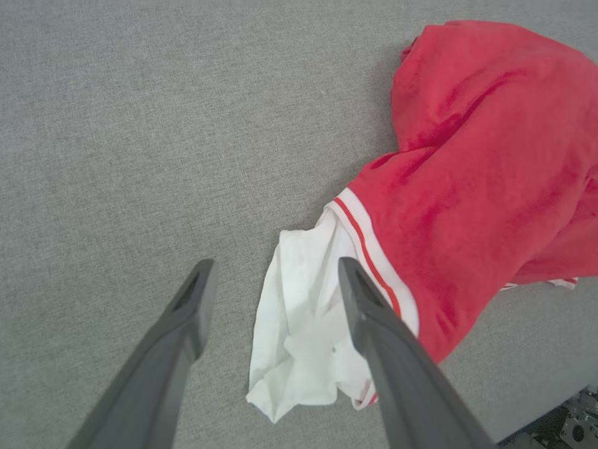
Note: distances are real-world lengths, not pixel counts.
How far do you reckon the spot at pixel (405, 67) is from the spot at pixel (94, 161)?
224 mm
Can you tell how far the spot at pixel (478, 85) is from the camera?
194 mm
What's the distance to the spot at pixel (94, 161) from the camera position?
192 mm
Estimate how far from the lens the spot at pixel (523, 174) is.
188 mm
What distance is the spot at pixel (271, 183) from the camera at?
208 mm
